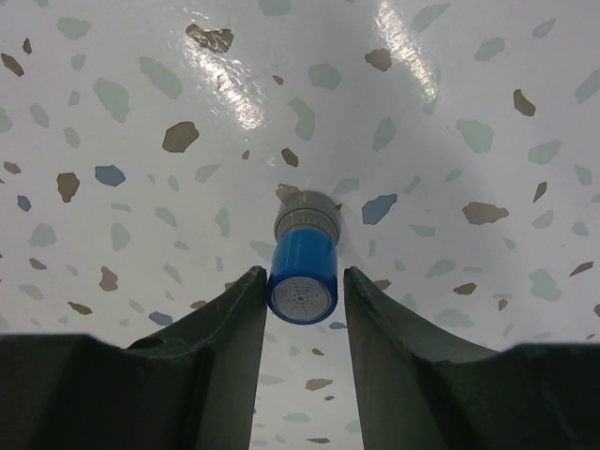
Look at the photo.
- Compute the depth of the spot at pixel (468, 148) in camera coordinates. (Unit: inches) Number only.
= 6.7
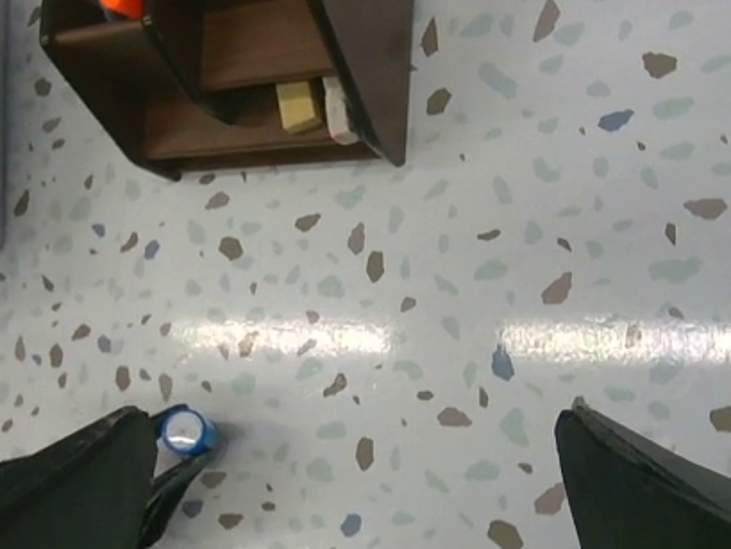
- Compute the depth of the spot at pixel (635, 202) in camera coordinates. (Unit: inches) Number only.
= 15.9
